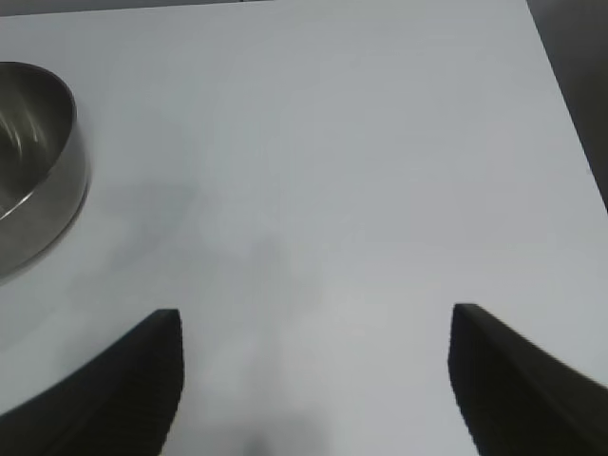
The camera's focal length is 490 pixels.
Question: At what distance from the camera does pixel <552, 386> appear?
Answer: 0.081 m

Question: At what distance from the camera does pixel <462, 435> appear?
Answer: 0.307 m

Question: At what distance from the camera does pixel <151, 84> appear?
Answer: 0.522 m

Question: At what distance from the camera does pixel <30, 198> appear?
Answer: 0.347 m

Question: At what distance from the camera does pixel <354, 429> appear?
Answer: 0.310 m

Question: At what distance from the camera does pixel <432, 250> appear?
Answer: 0.390 m

